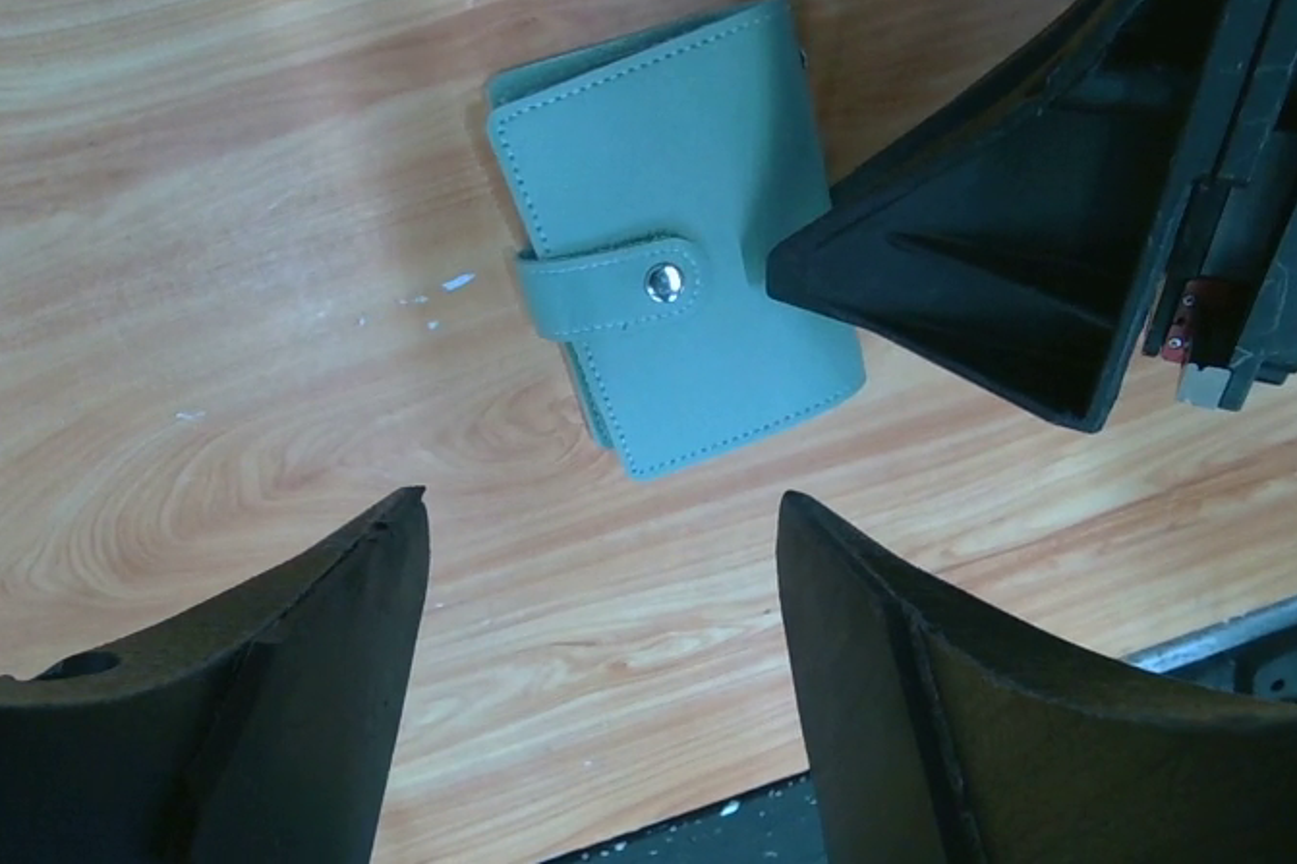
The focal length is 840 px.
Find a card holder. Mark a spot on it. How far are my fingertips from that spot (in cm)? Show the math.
Where the fingertips would meet: at (600, 507), depth ≈ 14.9 cm
Card holder: at (673, 227), depth ≈ 20.4 cm
Forward = object depth - fingertip depth = 20.4 - 14.9 = 5.5 cm
Right of the fingertips ≈ 1.7 cm
Down from the fingertips ≈ -6.2 cm
Straight-line distance = sqrt(forward^2 + right^2 + down^2) = sqrt(5.5^2 + 1.7^2 + (-6.2)^2) = 8.5 cm
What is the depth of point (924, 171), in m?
0.160
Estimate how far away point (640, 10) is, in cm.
20.3
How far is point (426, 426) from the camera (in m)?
0.233
